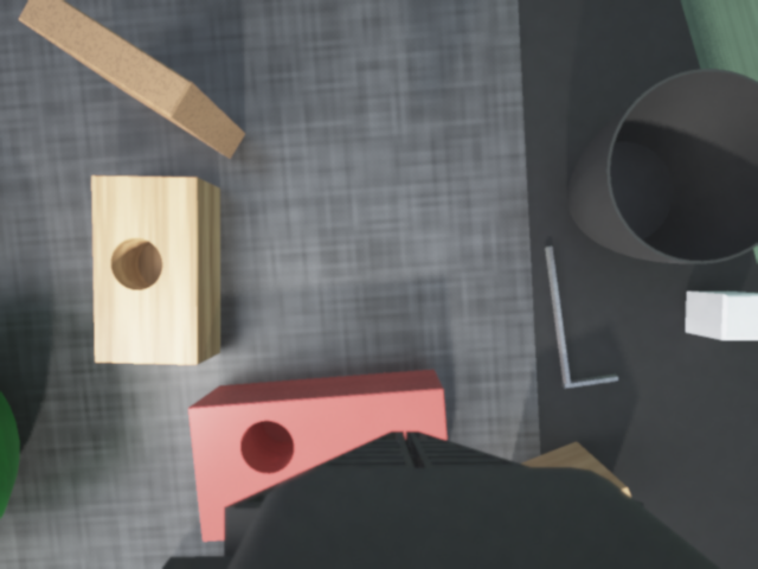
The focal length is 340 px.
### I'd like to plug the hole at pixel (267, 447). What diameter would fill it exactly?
approx. 2.7 cm

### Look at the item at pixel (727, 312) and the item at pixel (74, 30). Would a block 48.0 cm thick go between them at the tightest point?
nope

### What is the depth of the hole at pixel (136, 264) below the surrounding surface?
approx. 1.9 cm

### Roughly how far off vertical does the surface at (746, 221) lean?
approx. 5 degrees

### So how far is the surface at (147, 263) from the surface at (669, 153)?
approx. 28.3 cm

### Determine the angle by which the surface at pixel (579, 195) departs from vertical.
approx. 12 degrees

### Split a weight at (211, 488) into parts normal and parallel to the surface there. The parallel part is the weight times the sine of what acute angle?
approx. 0 degrees

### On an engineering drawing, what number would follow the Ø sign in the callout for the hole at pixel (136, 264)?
approx. 2.6 cm

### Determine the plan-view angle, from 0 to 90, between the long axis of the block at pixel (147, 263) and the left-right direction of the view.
approx. 89 degrees

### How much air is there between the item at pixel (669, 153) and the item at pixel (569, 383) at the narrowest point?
approx. 1.6 cm

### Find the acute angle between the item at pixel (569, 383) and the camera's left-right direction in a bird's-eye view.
approx. 81 degrees

